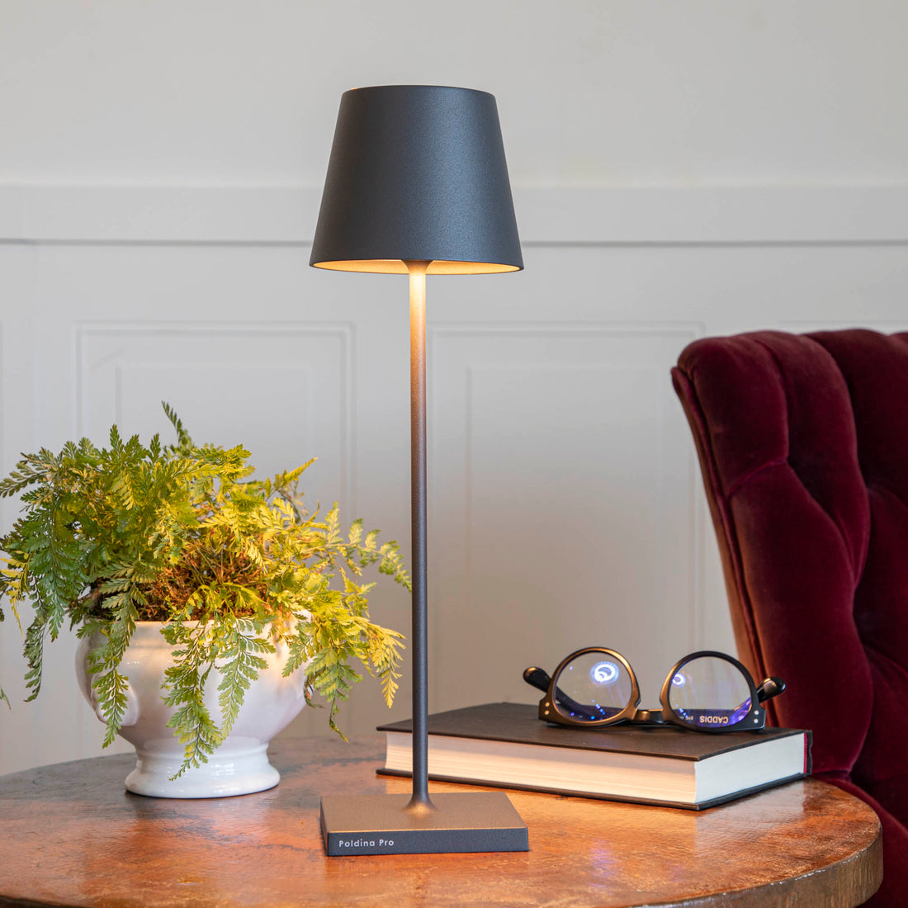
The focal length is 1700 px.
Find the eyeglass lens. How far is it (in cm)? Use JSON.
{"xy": [709, 692], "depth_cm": 96.8}
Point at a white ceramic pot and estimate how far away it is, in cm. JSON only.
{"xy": [161, 739], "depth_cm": 92.0}
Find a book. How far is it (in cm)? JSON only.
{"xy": [599, 757], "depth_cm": 91.5}
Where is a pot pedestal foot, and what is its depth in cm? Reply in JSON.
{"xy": [205, 775], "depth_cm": 92.8}
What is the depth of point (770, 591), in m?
1.064
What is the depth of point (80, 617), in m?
0.935
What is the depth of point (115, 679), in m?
0.888
